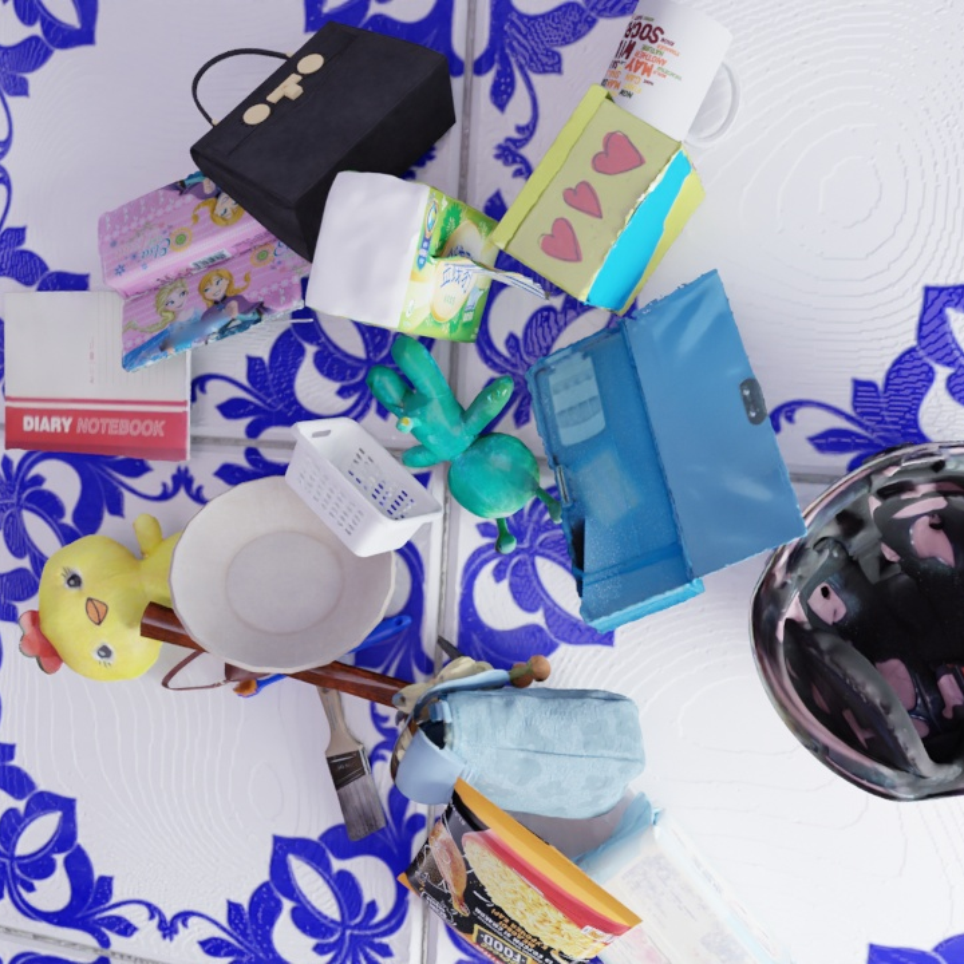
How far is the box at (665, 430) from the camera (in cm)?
89.3
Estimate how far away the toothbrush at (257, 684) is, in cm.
107.5
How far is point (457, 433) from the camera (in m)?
0.947
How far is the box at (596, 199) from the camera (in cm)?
86.7
